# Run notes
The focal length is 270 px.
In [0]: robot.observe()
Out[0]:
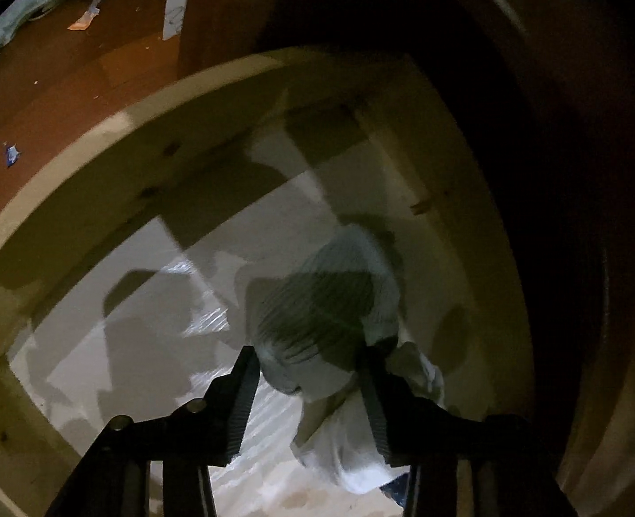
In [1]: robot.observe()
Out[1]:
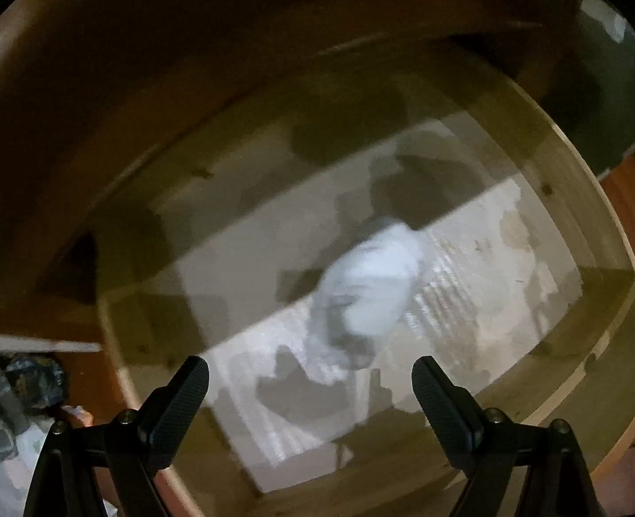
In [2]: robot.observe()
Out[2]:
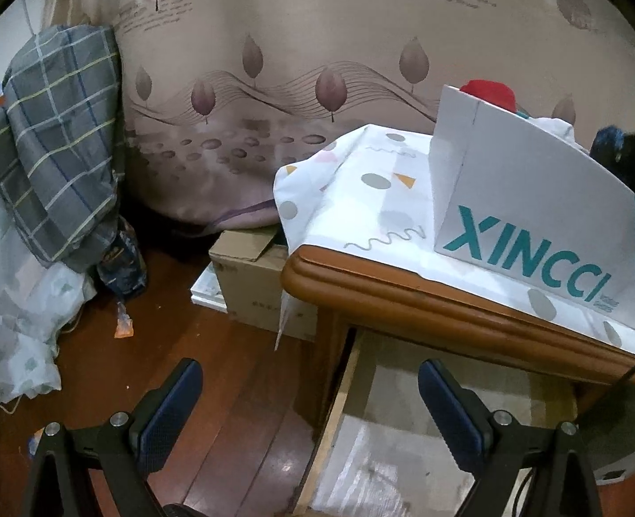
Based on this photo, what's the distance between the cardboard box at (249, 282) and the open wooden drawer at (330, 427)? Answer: 39.3 centimeters
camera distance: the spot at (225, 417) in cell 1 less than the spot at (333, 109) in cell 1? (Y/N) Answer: Y
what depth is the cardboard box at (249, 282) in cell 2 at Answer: 57.0 centimeters
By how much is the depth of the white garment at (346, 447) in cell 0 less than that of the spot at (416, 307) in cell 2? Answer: 5.7 centimeters
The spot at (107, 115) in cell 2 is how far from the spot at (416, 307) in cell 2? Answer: 89.8 centimeters
